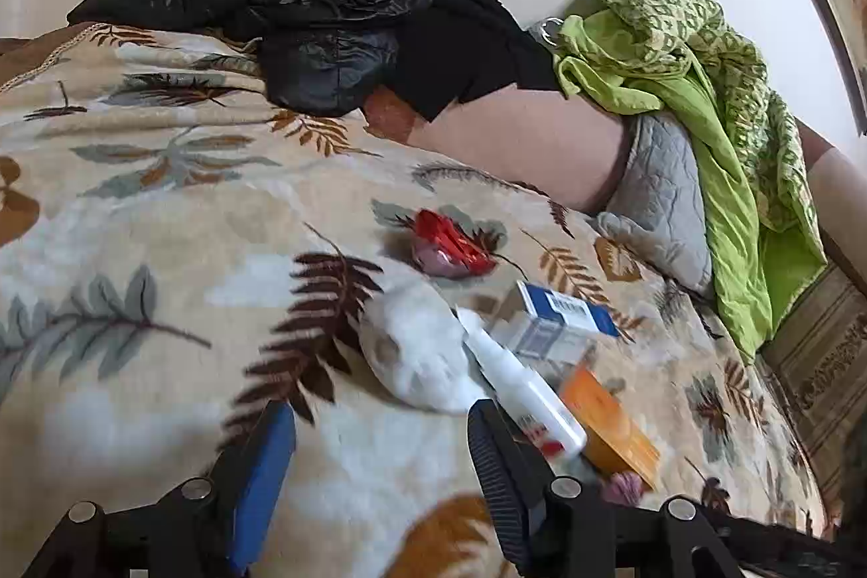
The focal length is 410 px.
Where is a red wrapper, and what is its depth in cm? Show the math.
Position in the image: (444, 252)
Endpoints: (425, 273), (462, 232)
Apparent size = sqrt((462 - 425)^2 + (273 - 232)^2) = 55 px
True size ≈ 4.2 cm
Depth = focal length * true size / apparent size = 410 * 4.2 / 55 = 31.3 cm
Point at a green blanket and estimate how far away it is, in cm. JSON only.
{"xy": [658, 48], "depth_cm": 49.1}
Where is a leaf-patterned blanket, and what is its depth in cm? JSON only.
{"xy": [127, 252], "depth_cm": 18.2}
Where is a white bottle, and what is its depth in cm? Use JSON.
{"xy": [533, 405], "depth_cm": 22.1}
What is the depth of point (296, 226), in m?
0.281
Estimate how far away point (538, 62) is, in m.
0.559
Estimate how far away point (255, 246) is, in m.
0.244
